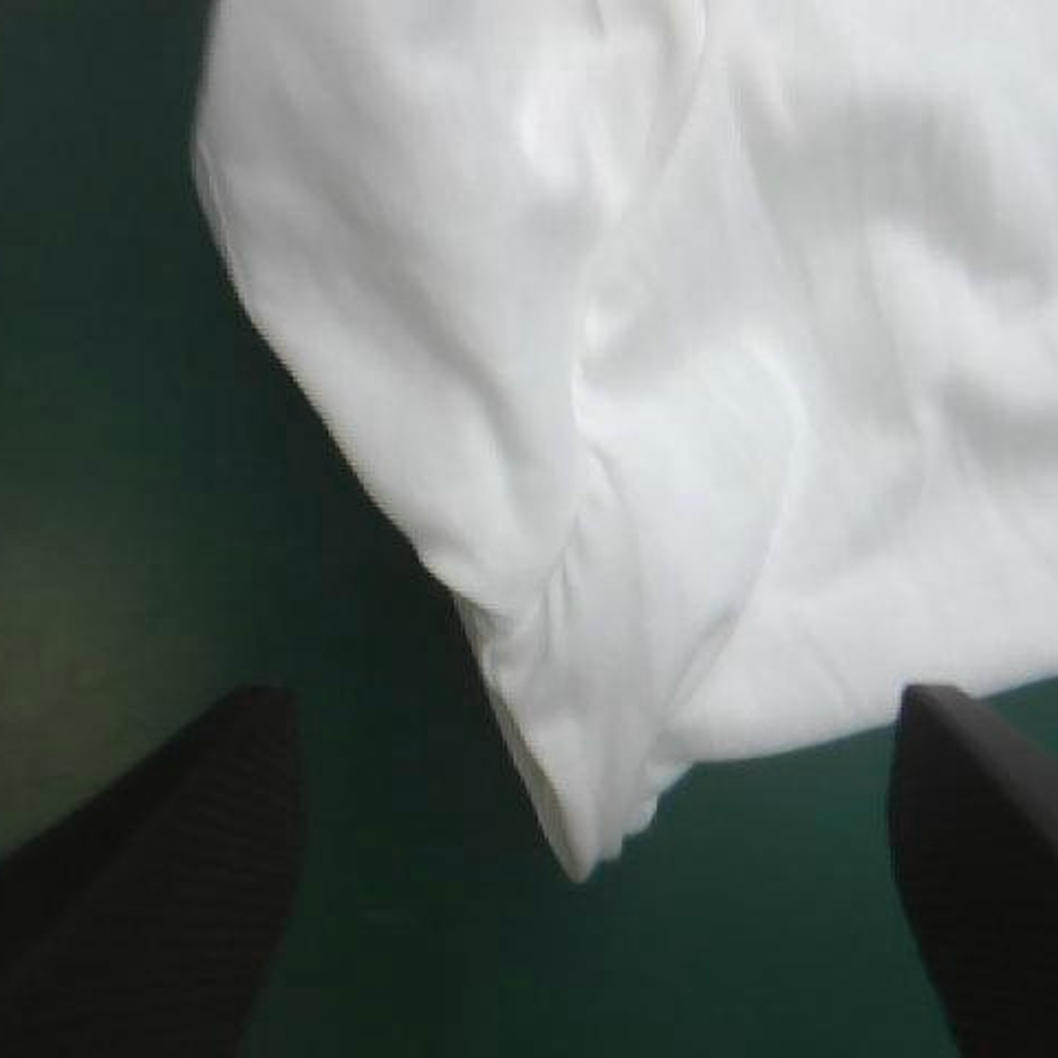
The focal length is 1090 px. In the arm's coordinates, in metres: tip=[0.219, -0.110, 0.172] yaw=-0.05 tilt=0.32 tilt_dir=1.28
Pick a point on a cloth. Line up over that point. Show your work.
Cloth: pixel (796, 358)
Going straight down, the gripper lands at: (571, 638)
Offset right in the picture ≈ 0.051 m
Offset up in the picture ≈ 0.050 m
Picture right, in the arm's axes = (cos(yaw), sin(yaw)) = (cos(-0.05), sin(-0.05)) = (0.999, -0.050)
Picture up, in the arm's axes = (-sin(yaw), cos(yaw)) = (0.050, 0.999)
Move = offset right × picture right + offset up × picture up = 0.051 × (0.999, -0.050) + 0.050 × (0.050, 0.999) = (0.053, 0.047) m
Target = tip + move = (0.219, -0.110) + (0.053, 0.047) = (0.272, -0.063) m
Length of the move = √(0.053² + 0.047²) = 0.071 m
Lined up to begin with (within 0.02 m)? 0.071 ≥ 0.02, so no
